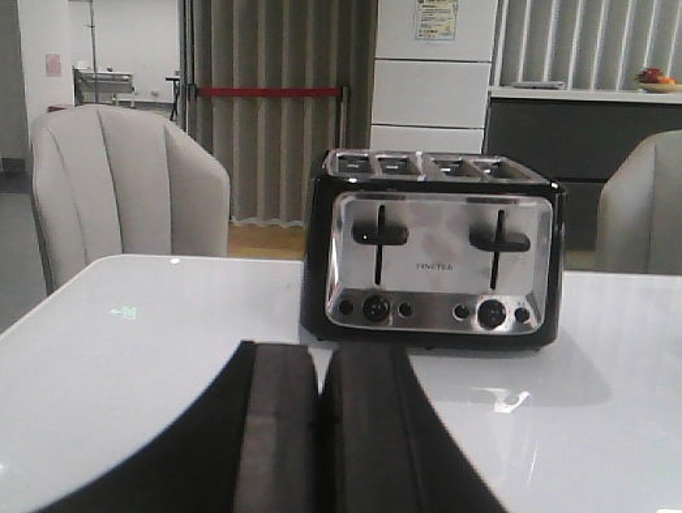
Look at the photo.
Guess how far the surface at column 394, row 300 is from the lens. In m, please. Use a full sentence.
Relative to the camera, the surface at column 394, row 300 sits at a depth of 0.638 m.
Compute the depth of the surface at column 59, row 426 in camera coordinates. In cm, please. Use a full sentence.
The camera sees the surface at column 59, row 426 at a depth of 49.9 cm.
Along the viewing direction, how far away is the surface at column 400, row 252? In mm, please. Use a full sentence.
From the viewpoint of this photo, the surface at column 400, row 252 is 626 mm away.
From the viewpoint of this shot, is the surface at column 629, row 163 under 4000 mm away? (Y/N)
Y
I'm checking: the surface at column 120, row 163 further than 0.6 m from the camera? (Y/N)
Y
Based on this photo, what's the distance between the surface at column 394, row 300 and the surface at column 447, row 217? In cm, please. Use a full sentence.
The straight-line distance between the surface at column 394, row 300 and the surface at column 447, row 217 is 9.8 cm.
